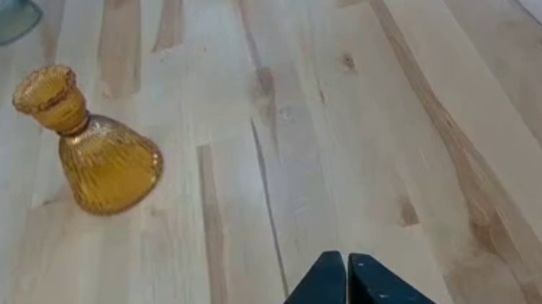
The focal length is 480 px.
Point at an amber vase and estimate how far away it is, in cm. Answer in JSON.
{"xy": [110, 158], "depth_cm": 31.3}
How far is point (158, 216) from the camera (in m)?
0.320
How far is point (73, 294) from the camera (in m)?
0.298
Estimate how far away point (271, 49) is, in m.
0.393
